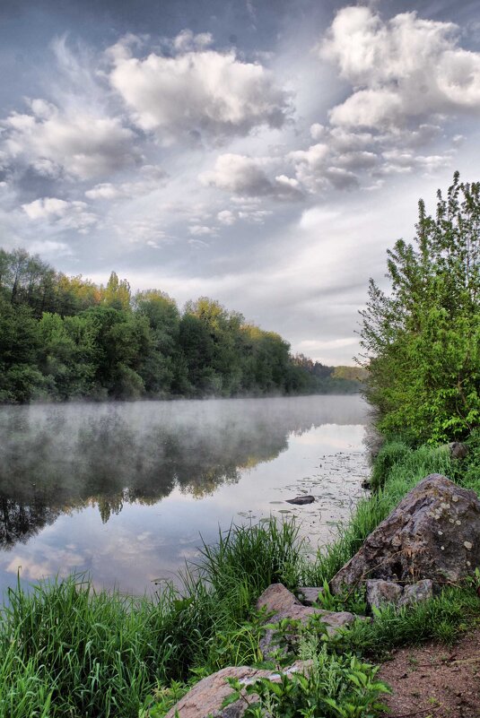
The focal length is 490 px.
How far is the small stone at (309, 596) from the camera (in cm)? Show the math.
Endpoints: (296, 592), (322, 592)
Physical size ≈ 27.2 cm
Size in pixels = 322 − 296 = 26 px
Distance from the camera = focal length × physical size ÷ size in pixels = 490 × 27.2 ÷ 26 = 512.6 cm
